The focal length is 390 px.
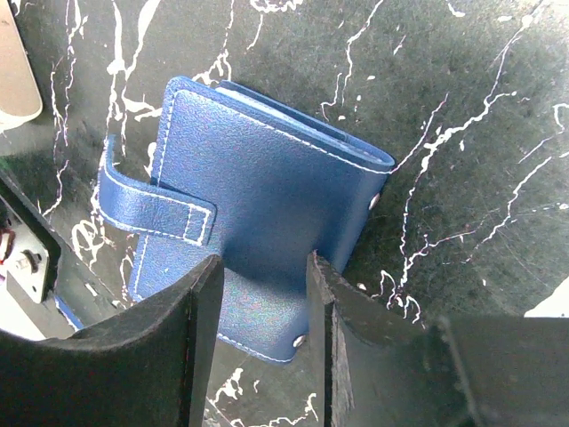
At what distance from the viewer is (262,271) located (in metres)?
0.149

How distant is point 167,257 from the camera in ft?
0.512

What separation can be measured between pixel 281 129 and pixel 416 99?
0.145ft

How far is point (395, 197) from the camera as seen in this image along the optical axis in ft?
0.446

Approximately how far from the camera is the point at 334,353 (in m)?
0.083

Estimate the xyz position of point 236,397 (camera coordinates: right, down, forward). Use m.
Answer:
(-0.028, 0.105, 0.217)

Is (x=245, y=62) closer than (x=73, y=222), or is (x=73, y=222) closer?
(x=245, y=62)

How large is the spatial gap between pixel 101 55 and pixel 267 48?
99 mm

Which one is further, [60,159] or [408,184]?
[60,159]

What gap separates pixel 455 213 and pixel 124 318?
0.341ft

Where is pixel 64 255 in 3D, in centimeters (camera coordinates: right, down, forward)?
(-16.1, 3.1, 28.0)

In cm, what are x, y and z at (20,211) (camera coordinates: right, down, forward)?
(-19.4, -0.2, 28.1)

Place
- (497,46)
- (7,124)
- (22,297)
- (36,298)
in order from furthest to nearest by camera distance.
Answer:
(22,297), (36,298), (7,124), (497,46)

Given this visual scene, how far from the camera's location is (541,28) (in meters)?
0.102

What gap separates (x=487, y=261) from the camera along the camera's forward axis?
0.414 feet

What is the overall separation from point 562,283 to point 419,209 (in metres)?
0.048

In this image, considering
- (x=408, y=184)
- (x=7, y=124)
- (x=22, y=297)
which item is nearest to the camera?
(x=408, y=184)

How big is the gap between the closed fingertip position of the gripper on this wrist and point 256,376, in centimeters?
8.7

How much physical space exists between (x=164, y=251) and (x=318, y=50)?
9.6 cm

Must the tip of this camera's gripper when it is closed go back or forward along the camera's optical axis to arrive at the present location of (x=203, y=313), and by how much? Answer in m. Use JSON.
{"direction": "back", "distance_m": 0.038}

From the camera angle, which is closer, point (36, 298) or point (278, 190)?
point (278, 190)

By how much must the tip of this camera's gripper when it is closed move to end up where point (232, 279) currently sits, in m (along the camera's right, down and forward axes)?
(-0.012, 0.007, 0.004)

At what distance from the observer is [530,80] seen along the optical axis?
10.6 cm

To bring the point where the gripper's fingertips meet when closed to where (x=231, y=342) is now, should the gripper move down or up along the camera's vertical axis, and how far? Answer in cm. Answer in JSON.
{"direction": "down", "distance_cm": 3.7}

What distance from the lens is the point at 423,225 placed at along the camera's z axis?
13.4cm

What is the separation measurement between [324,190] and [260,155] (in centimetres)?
2.4

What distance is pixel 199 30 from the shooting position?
15.8 cm
